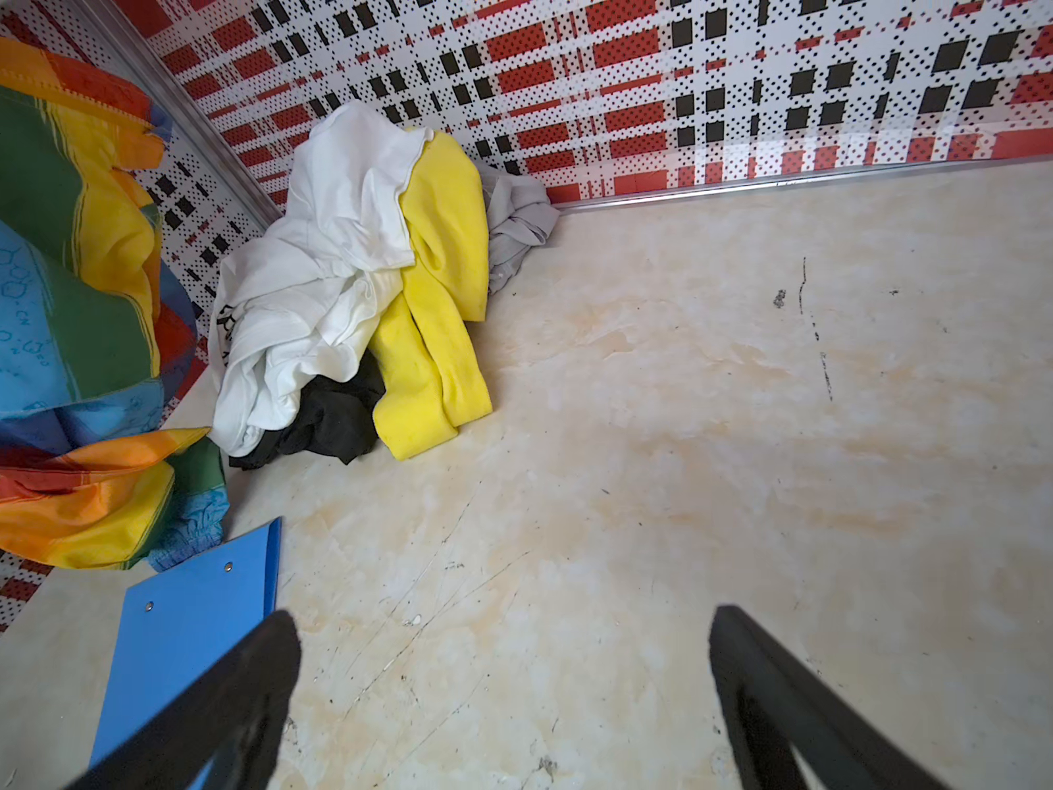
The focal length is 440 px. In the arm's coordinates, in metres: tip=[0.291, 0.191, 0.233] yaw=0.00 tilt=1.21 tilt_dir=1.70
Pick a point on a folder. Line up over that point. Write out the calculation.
Folder: at (184, 650)
Spot straight below the gripper: (632, 739)
Gap right in the picture ≈ -0.364 m
Gap up in the picture ≈ 0.069 m
Picture right, in the arm's axes = (cos(yaw), sin(yaw)) = (cos(0.00), sin(0.00)) = (1.000, 0.000)
Picture up, in the arm's axes = (-sin(yaw), cos(yaw)) = (0.000, 1.000)
Move = gap right · picture right + gap up · picture up = -0.364 · (1.000, 0.000) + 0.069 · (0.000, 1.000) = (-0.364, 0.069) m
New position = tip + move = (0.291, 0.191) + (-0.364, 0.069) = (-0.073, 0.260) m
Distance to move = √((-0.364)² + 0.069²) = 0.370 m
Already lined up (within 0.02 m)? 0.370 ≥ 0.02, so no
